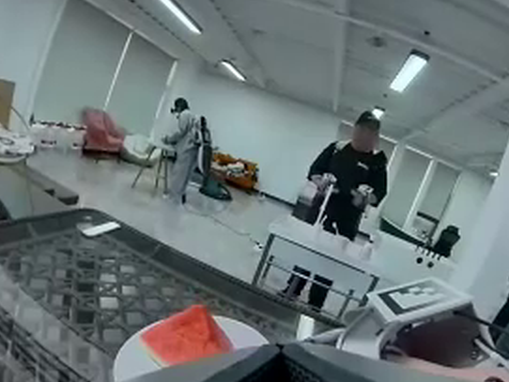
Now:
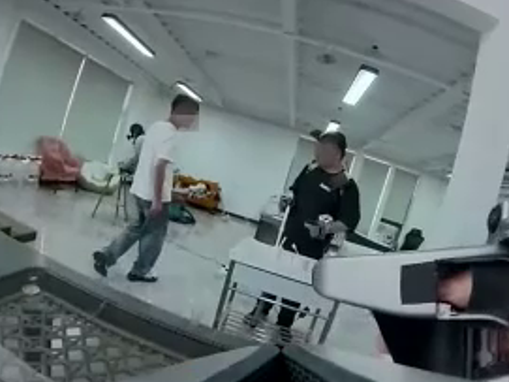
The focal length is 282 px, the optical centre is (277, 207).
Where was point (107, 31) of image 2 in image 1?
[156, 5]
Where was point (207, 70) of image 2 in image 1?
[253, 49]
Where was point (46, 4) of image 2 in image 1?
out of view
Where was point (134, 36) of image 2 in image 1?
[182, 12]
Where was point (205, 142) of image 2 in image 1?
[246, 121]
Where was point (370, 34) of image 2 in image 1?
[423, 19]
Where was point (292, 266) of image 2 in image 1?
[329, 244]
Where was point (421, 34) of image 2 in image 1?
[476, 22]
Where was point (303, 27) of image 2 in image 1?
[354, 8]
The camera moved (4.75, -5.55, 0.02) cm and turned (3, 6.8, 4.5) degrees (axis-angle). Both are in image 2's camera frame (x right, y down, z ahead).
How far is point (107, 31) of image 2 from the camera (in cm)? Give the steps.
In image 1: (156, 5)
Lens distortion: too large to triangulate
Depth by eye ≈ 351.2 cm
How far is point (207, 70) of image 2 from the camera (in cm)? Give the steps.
In image 1: (253, 49)
Lens distortion: too large to triangulate
Depth by eye ≈ 454.3 cm
